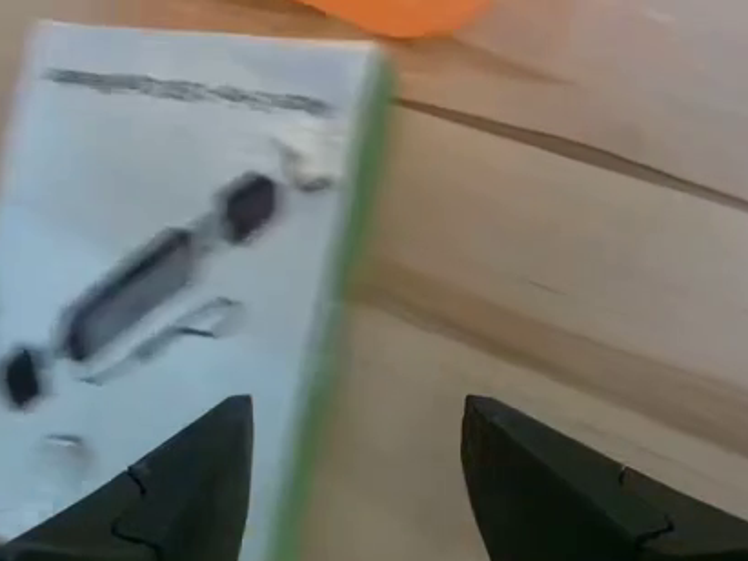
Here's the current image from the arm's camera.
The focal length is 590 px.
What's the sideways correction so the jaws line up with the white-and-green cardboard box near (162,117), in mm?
43 millimetres to the left
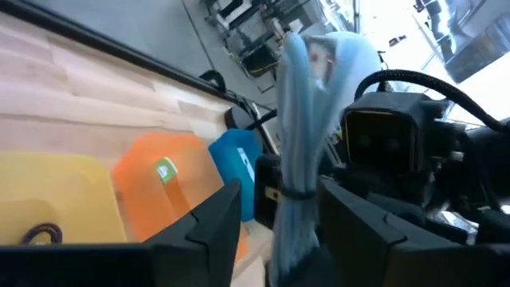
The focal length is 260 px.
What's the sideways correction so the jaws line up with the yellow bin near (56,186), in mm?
184 millimetres to the left
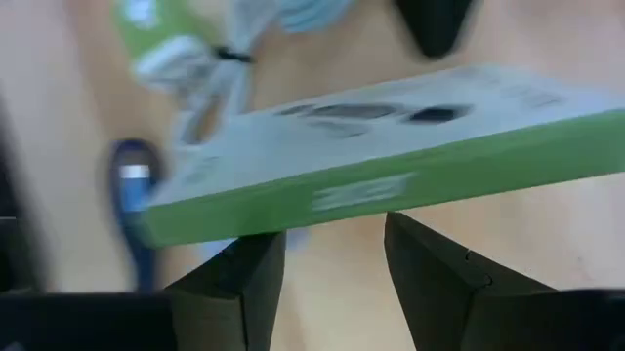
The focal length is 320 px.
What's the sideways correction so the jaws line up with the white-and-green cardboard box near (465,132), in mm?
23 millimetres to the right
